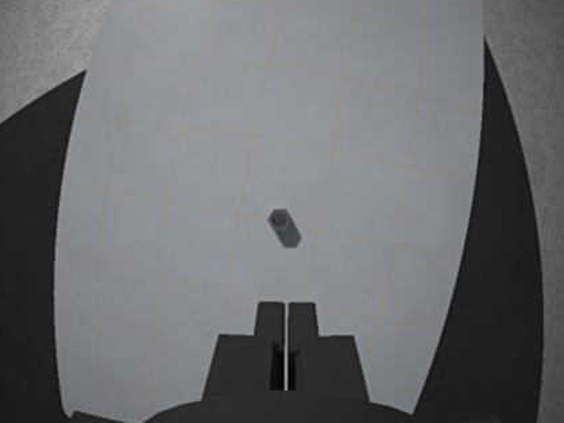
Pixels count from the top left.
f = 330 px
**Question:** To point the jaws dead-on at the nut located at (x=279, y=227), how much should they move horizontally and vertically in the gripper's frame? Use centimeters.
**Answer:** left 0.4 cm, up 0.2 cm

**Question:** Alignment to pixel (x=134, y=141), two components please: lateral and vertical.
[a] left 10.7 cm, down 5.5 cm
[b] left 10.7 cm, up 5.5 cm
[c] right 10.7 cm, down 5.5 cm
[d] right 10.7 cm, up 5.5 cm
**Answer:** b

**Question:** Fingertips to pixel (x=445, y=416), what's the distance?
[a] 19.3 cm
[b] 39.0 cm
[c] 9.5 cm
**Answer:** a

**Question:** Measure the gap from the fingertips to pixel (x=243, y=77).
[a] 15.9 cm
[b] 28.9 cm
**Answer:** a

**Question:** How far forward is the nut located at (x=279, y=227), measured from the fingertips along where the gripper points?
[a] 36.8 cm
[b] 75.0 cm
[c] 18.0 cm
[d] 8.8 cm
**Answer:** d

